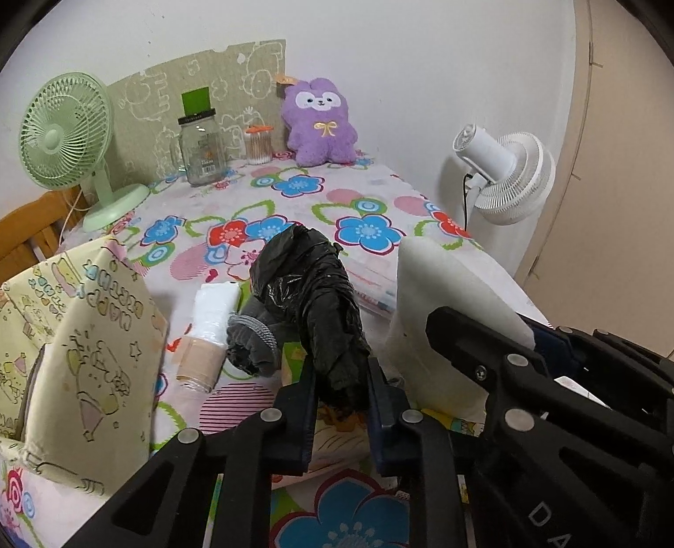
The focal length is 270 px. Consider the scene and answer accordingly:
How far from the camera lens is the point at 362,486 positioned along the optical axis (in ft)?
0.381

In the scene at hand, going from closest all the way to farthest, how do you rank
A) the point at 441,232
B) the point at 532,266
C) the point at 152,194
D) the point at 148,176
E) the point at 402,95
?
the point at 441,232 < the point at 152,194 < the point at 148,176 < the point at 402,95 < the point at 532,266

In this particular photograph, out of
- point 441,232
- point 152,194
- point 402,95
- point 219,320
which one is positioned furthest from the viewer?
point 402,95

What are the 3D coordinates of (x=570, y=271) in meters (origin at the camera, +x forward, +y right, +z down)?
(0.851, 1.005, -0.034)

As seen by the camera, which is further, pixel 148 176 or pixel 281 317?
pixel 148 176

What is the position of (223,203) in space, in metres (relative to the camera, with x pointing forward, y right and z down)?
(0.380, -0.173, -0.109)

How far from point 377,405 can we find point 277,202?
1.110 feet

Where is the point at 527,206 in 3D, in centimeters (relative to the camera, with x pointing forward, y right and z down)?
(52.4, 45.9, -17.2)

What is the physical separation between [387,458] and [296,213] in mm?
318

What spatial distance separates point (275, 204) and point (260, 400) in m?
0.277

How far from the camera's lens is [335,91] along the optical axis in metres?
0.490

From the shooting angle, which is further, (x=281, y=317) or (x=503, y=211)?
(x=503, y=211)

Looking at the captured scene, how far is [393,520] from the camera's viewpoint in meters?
0.099

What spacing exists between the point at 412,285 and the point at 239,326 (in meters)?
0.106

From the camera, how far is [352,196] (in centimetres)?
38.1

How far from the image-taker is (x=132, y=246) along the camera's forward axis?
307mm

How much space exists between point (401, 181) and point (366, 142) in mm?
278

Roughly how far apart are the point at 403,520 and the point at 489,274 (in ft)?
0.787

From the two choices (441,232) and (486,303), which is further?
(441,232)

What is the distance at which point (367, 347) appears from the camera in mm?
106

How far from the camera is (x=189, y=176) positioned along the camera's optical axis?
17.16 inches

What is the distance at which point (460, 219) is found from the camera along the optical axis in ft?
2.344

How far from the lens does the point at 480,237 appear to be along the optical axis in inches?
39.53
